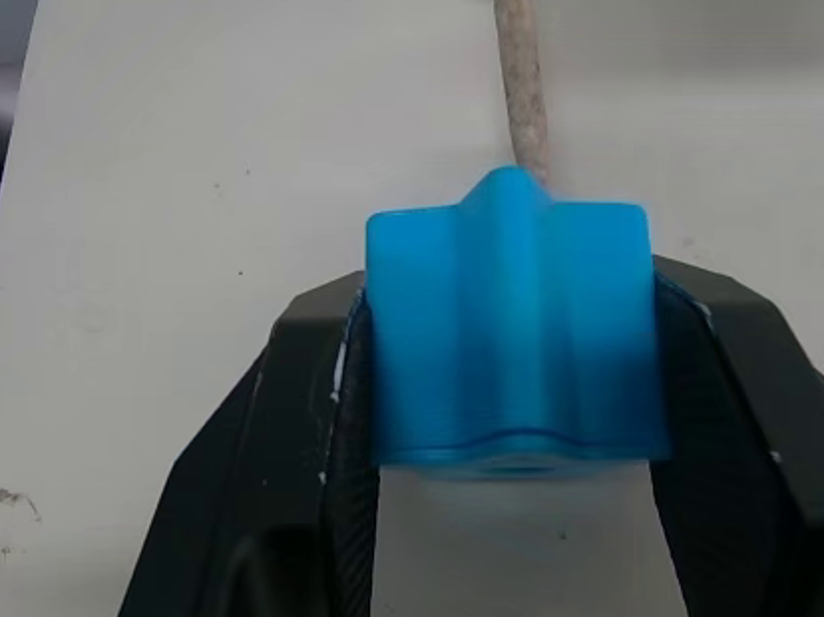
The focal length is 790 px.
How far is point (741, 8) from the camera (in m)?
0.113
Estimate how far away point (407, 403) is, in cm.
7.9
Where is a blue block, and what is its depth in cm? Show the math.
Pixel: (510, 295)
Edges: (374, 334), (654, 308)
Apparent size = sqrt((654 - 374)^2 + (334 - 308)^2) = 281 px
True size: about 2.9 cm
Distance = focal length * true size / apparent size = 790 * 2.9 / 281 = 8.2 cm
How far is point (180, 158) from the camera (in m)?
0.114
